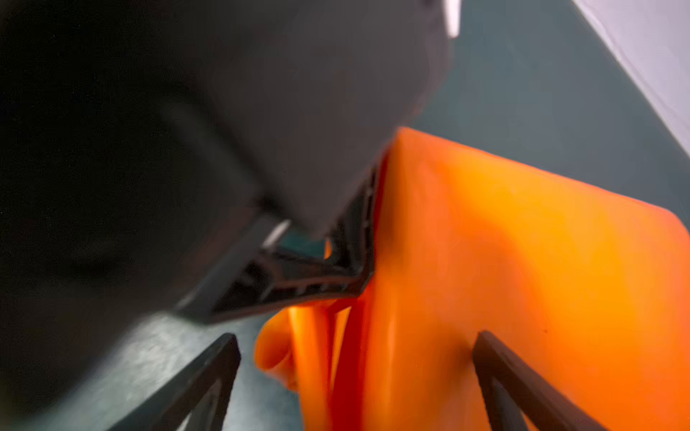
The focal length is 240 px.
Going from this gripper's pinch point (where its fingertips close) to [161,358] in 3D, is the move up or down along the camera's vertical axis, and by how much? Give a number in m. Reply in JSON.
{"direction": "down", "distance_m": 0.026}

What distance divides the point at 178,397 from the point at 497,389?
0.315ft

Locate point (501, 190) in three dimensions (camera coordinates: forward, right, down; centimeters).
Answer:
(13.8, 8.8, -1.1)

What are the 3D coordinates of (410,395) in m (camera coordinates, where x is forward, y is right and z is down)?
(0.092, 0.024, 0.065)

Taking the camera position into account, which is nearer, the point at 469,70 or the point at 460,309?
the point at 460,309

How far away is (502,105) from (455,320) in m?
0.220

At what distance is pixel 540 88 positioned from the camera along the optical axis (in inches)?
10.14

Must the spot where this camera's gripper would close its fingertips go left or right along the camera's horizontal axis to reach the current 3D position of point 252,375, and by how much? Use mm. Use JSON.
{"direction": "left", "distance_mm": 57}

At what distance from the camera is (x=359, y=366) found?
98 mm

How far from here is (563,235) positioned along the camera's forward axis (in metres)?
0.143

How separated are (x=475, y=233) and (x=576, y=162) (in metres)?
0.211

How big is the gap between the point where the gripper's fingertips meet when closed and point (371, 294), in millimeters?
22

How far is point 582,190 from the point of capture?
0.525ft

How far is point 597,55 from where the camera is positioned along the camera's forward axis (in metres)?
0.305

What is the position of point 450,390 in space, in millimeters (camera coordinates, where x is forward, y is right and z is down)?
(97, 42, 67)

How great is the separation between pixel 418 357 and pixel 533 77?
304 millimetres

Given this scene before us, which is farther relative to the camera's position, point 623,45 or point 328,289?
point 623,45

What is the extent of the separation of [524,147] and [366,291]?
0.221 m

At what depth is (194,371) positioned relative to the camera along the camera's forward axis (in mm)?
77

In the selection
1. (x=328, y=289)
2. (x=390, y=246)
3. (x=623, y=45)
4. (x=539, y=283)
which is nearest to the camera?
(x=328, y=289)

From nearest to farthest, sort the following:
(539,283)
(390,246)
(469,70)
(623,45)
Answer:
(390,246)
(539,283)
(469,70)
(623,45)

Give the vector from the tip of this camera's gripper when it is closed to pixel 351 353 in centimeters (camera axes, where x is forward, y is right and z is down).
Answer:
(0.5, 0.1, 0.4)

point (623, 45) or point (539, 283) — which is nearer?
point (539, 283)

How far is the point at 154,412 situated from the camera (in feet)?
0.210

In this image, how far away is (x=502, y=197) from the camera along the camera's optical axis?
13.6 cm

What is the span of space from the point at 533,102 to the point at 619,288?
18.4 cm

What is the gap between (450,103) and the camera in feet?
0.723
